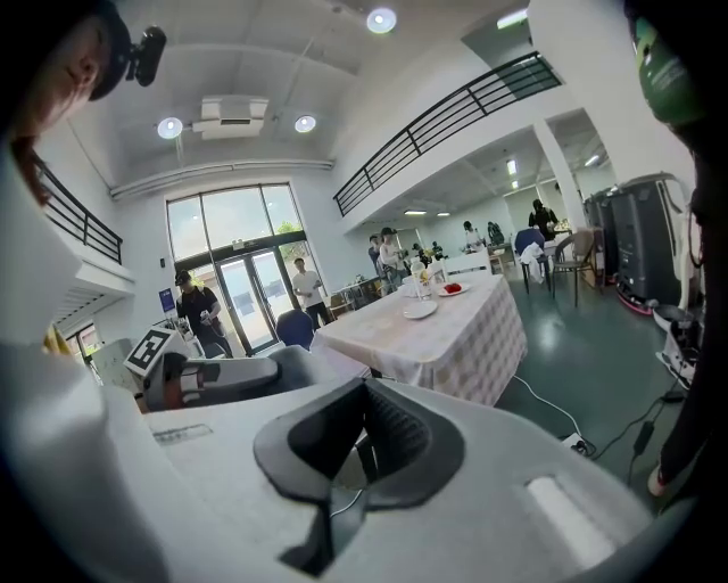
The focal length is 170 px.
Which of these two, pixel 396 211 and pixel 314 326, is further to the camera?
pixel 396 211

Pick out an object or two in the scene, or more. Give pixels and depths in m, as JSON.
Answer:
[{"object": "plate", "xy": [420, 309], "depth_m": 0.607}]

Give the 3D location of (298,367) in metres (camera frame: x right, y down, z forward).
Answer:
(-0.073, 0.080, 0.169)

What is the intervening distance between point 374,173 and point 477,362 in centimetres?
457.1

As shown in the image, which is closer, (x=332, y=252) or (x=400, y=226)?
(x=332, y=252)

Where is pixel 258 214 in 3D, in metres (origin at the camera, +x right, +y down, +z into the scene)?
(-2.846, -2.062, 3.894)

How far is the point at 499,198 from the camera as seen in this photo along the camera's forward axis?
357.8 cm

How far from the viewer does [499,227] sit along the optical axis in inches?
150.69

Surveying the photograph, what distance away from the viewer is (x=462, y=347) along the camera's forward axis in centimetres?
35.5

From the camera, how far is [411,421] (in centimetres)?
6.4

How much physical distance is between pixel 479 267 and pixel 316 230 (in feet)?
14.632

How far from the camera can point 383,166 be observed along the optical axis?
3556 mm

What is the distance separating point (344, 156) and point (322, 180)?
1014mm

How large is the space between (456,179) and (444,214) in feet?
5.476

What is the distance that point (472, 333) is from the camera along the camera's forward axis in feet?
1.293

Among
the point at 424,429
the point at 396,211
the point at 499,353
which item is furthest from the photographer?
the point at 396,211

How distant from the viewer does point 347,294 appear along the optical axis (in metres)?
3.812

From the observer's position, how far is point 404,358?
0.358 metres
